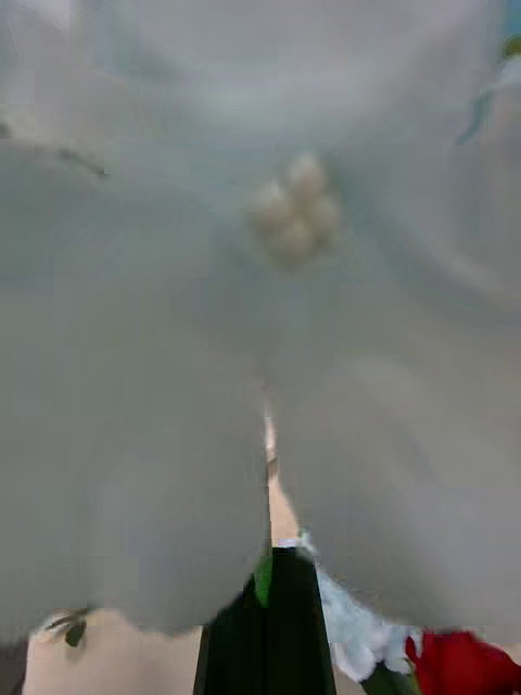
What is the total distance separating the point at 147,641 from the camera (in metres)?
0.517

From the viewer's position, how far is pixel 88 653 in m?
0.537

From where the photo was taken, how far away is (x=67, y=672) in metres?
0.524

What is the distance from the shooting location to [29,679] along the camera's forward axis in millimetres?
542

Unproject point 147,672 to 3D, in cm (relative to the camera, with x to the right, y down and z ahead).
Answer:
(-12.2, 36.8, 47.9)

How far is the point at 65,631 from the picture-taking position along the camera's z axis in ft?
1.913

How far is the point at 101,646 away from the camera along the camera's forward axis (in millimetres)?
538

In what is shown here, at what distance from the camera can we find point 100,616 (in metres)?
0.584

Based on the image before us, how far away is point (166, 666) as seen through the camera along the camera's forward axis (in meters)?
0.477

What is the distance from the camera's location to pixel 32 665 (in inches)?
22.02
